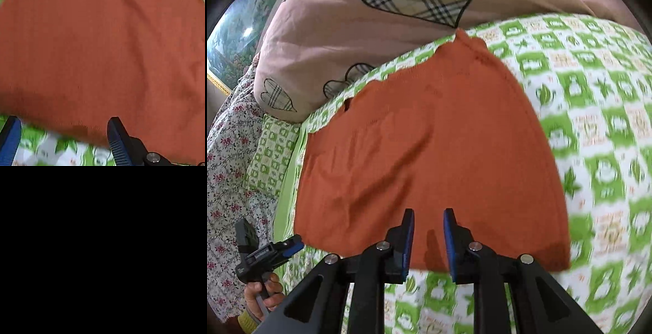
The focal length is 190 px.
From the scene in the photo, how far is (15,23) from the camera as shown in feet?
0.436

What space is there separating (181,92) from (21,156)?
0.659 feet

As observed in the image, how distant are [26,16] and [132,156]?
12.8 cm

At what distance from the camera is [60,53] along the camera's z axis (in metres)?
0.152

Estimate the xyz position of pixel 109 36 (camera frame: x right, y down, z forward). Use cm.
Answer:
(0.8, -4.5, 18.3)

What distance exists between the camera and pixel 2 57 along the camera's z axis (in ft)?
0.408

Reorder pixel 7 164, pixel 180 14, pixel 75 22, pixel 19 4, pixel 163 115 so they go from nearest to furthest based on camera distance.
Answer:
pixel 7 164 < pixel 19 4 < pixel 75 22 < pixel 163 115 < pixel 180 14

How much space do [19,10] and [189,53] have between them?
0.235m

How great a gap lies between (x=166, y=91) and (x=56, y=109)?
0.136m

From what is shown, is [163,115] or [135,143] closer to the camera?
[135,143]

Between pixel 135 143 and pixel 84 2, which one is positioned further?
pixel 84 2

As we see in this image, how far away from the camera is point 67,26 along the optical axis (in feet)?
0.520

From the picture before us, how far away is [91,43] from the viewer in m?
0.170

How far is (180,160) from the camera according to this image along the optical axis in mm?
228

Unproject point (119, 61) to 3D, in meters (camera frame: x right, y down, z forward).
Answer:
(0.017, -0.020, 0.185)

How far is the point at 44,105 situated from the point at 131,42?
11.2 centimetres

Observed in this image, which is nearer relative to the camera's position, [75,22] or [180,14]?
[75,22]

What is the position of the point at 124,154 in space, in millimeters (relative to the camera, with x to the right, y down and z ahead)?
(12, 35, 89)

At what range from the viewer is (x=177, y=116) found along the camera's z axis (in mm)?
229

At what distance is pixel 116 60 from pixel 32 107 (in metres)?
0.091

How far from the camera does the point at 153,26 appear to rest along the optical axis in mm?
223

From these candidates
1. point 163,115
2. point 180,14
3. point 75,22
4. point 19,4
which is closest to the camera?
point 19,4

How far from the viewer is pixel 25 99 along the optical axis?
0.434ft
